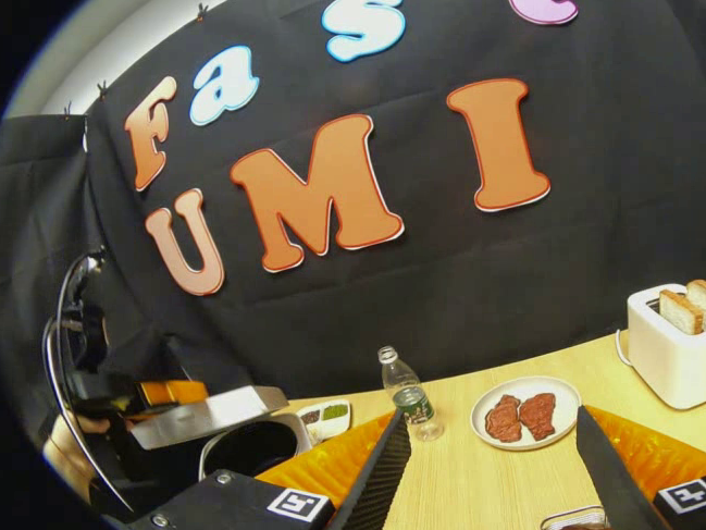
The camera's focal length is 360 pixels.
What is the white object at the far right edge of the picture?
A toaster with bread in it
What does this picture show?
It shows a gripper's view of a wooden table with food and kitchen items, in front of a black cloth with big letters on it.
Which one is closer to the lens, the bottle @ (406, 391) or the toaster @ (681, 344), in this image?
the toaster
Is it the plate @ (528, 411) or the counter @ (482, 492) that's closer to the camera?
the counter
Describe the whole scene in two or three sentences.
A light wooden table holds a plate with two brown pieces that look like steaks, a clear bottle, a small dish with compartments and a white toaster with bread in it. Orange gripper jaws reach in from the bottom, and a hand is visible at the left near some dark equipment. Behind the table hangs a black cloth decorated with large colorful letters.
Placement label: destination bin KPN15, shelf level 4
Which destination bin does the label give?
KPN15
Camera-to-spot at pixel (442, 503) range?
about 39.3 cm
